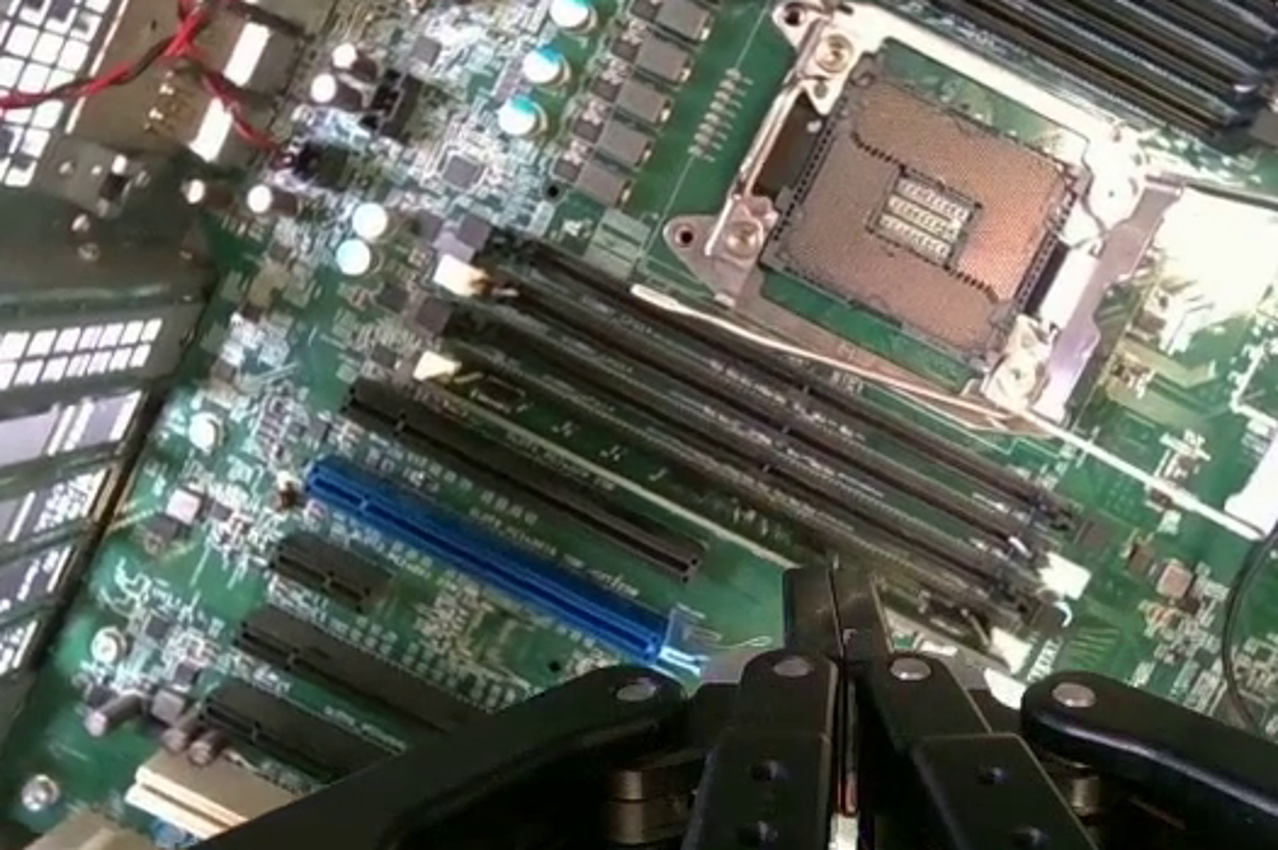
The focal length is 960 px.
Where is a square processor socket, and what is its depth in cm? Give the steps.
Position in the image: (922, 214)
Opposite edges: (812, 163), (1041, 270)
Size in pixels = √((1041 − 812)² + (270 − 163)²) = 253 px
Real size ≈ 5.8 cm
Distance from the camera = focal length × real size ÷ size in pixels = 960 × 5.8 ÷ 253 = 22.0 cm
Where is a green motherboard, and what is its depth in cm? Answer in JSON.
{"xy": [329, 312], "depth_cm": 22.5}
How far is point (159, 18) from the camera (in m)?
0.195
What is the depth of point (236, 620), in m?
0.231
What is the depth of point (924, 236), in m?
0.220
